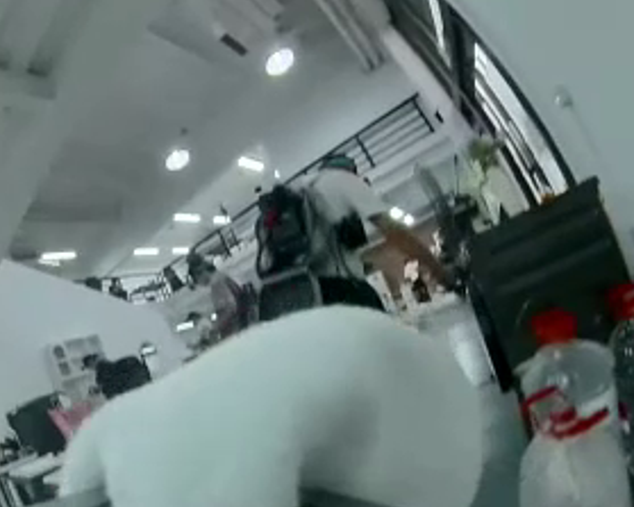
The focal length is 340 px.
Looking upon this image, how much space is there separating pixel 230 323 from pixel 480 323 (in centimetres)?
170.5

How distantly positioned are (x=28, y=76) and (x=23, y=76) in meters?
0.03

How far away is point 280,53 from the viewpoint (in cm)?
561.4

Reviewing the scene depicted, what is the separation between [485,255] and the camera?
118.3cm

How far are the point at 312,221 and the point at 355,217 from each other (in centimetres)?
18.1

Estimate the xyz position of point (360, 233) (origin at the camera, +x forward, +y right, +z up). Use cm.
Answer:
(145.5, 17.5, 8.3)

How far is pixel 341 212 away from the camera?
57.00 inches

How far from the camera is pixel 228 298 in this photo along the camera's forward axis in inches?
96.10

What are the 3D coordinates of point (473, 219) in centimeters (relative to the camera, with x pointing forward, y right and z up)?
(223.9, 98.4, 22.5)

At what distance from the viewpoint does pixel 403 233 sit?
1.59m

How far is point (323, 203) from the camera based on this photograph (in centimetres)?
143.6

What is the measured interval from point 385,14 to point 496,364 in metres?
5.89

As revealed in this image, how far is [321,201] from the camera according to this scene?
56.62 inches

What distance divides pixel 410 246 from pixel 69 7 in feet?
6.48

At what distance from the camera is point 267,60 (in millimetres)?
5776

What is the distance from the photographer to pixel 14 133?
159.1cm

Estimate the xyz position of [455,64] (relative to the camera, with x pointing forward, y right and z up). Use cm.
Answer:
(375.0, 158.8, 204.1)
